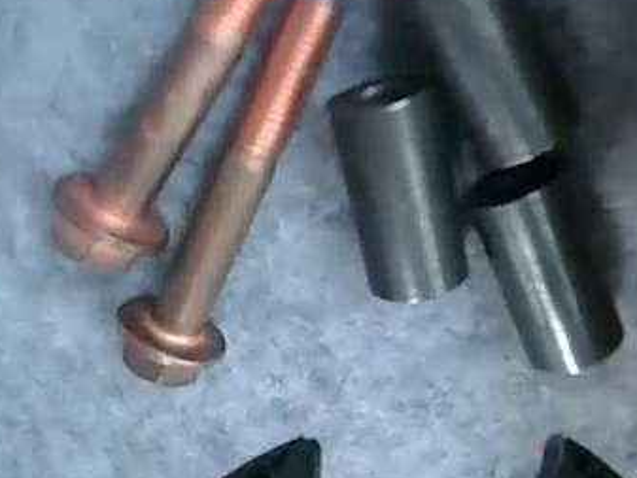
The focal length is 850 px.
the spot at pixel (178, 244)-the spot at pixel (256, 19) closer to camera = spot at pixel (256, 19)
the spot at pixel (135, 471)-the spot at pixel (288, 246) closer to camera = spot at pixel (288, 246)
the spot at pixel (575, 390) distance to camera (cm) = 16
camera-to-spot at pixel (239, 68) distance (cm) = 15
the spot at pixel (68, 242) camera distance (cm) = 15
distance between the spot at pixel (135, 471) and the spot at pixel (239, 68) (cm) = 9
